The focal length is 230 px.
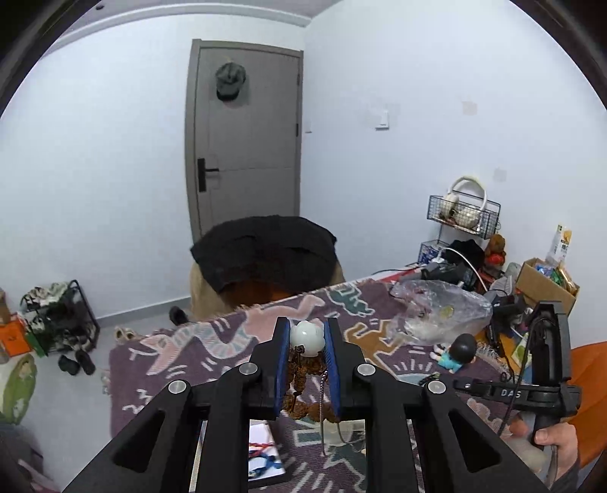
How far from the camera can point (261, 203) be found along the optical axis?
1.742 meters

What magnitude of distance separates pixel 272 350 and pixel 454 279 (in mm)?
595

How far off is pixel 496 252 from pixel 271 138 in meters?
1.597

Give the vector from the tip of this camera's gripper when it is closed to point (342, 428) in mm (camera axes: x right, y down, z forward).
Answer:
(59, 225, 168)

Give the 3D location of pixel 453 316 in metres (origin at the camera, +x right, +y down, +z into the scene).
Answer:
(0.349, 0.124, 0.462)

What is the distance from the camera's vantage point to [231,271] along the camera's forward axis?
65.6 centimetres

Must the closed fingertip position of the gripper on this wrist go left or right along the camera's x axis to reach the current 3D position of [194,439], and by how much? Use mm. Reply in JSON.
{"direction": "left", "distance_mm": 38}

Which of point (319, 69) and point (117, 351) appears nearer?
point (117, 351)

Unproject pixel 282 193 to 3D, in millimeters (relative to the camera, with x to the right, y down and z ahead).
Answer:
(-184, -565, 1805)

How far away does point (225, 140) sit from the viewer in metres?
1.391

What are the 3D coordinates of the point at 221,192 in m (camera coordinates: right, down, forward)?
(-0.597, -0.506, 1.538)

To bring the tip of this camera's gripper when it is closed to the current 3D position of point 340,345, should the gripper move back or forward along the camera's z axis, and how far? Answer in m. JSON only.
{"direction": "back", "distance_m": 0.035}

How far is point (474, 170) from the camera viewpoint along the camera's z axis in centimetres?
68.3

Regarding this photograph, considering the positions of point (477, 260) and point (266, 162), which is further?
point (266, 162)

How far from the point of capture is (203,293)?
64.9 centimetres

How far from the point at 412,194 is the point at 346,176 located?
0.494 metres

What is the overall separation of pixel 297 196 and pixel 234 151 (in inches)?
25.43

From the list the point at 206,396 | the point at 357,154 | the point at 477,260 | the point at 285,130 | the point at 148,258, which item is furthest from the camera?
the point at 285,130

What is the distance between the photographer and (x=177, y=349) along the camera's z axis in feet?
1.436

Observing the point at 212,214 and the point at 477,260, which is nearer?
the point at 477,260

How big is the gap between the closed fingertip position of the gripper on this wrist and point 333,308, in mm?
481

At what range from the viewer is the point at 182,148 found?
1.263m

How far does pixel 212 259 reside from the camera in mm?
659

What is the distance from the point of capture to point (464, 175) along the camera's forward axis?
0.695 m

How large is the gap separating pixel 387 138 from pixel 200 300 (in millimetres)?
1103

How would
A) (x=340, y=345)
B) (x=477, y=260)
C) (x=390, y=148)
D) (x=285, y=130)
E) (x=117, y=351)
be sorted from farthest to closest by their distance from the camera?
(x=285, y=130) → (x=390, y=148) → (x=477, y=260) → (x=117, y=351) → (x=340, y=345)

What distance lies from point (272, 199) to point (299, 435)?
169.0cm
